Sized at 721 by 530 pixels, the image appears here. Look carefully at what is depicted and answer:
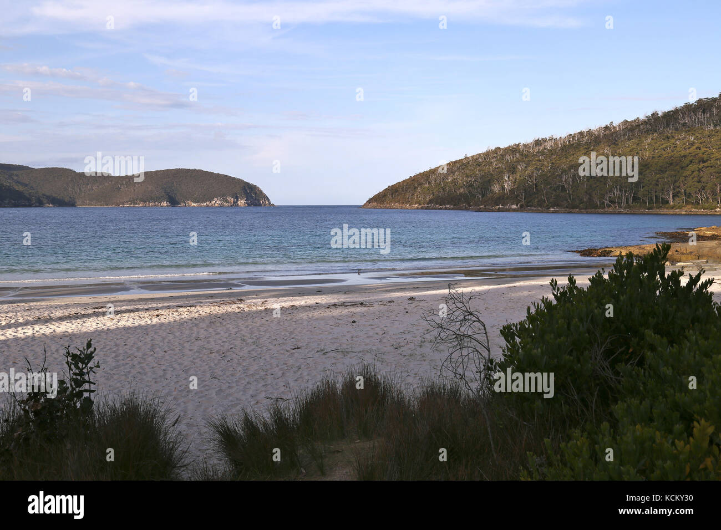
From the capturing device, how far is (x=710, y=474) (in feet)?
8.16

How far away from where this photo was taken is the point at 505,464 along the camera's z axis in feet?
12.7

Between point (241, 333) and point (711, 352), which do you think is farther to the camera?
point (241, 333)

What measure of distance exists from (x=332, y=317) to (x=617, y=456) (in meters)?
12.3

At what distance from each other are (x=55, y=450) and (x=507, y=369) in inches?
165

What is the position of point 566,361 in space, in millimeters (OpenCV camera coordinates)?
(1726, 811, 4191)

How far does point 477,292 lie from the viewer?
19.4m

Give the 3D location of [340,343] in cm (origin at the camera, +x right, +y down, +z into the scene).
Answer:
(-47, 181, 1152)

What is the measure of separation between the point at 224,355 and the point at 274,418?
5.79m

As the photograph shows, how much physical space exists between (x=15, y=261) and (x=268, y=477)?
41.2m

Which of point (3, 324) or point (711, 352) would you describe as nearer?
point (711, 352)

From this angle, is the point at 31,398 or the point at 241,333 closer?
the point at 31,398

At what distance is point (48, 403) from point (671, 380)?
5.57 metres

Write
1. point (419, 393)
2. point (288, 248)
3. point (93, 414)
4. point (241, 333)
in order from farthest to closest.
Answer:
point (288, 248) > point (241, 333) > point (419, 393) > point (93, 414)

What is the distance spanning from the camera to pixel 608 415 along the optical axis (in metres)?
4.25

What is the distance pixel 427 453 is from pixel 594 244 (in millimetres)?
59262

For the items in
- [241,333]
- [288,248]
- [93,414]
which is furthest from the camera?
[288,248]

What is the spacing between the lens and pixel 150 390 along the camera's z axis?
8.38m

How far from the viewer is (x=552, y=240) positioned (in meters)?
63.2

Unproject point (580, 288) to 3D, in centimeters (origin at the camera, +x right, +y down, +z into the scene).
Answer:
(240, 26, 546)

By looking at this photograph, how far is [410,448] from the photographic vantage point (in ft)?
14.1

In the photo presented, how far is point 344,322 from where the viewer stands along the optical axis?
45.9 ft

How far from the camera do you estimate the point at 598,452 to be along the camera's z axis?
2.84m
